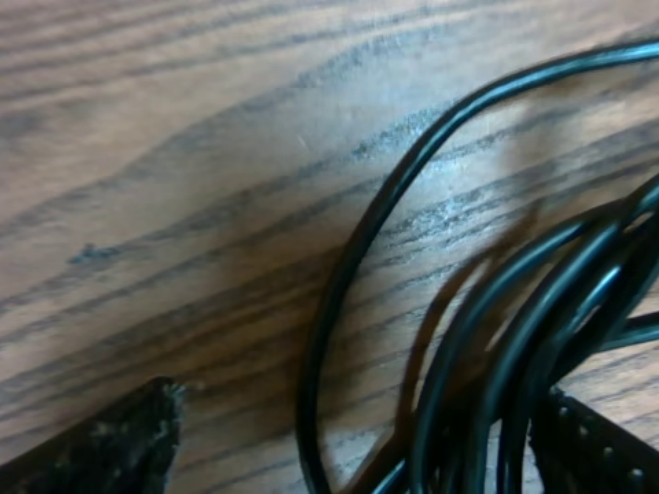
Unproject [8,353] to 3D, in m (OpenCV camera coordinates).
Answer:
(-0.072, 0.024, 0.106)

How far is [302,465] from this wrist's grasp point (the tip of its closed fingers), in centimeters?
2.3

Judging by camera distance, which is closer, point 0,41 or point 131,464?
point 131,464

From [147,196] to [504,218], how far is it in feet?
0.27

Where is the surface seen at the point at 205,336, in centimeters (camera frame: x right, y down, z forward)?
(-2.8, 2.1, 10.4)

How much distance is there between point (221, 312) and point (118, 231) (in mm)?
29

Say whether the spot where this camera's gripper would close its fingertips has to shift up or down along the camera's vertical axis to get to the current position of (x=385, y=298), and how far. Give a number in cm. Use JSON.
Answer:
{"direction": "up", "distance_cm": 2.2}

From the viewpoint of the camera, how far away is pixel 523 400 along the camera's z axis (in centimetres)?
8.9

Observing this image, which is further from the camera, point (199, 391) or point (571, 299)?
point (199, 391)

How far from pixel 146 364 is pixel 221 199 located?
4.2 centimetres

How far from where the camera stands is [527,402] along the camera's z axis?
0.09 m

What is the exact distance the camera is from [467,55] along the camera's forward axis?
0.10 m

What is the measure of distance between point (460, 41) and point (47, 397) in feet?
0.41

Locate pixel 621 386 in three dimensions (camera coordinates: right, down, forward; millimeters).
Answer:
(71, 34, 103)

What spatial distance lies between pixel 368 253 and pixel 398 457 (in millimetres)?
49

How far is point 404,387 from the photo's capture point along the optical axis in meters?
0.10

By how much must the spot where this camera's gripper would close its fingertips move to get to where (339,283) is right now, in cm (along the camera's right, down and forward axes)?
(-0.4, -2.6, 0.7)

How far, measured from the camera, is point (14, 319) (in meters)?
0.10

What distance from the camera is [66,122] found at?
0.10m

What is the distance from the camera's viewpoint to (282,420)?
105 millimetres

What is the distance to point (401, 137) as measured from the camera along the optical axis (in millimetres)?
101

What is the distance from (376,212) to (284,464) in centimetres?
6.3

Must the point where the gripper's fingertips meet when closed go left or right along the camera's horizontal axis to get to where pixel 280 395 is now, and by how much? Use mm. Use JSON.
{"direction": "left", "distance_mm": 17}

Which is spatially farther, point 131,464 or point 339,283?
point 339,283

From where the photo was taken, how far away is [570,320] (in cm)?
8.3
